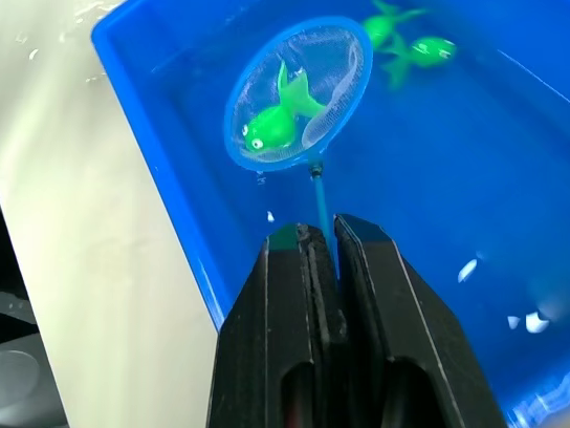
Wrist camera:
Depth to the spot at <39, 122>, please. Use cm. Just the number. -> 36.2
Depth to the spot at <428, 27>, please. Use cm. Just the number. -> 21.9
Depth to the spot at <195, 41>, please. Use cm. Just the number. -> 27.5
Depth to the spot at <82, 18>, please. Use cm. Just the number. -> 39.8
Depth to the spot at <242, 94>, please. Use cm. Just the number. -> 19.5
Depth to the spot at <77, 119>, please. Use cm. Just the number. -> 34.2
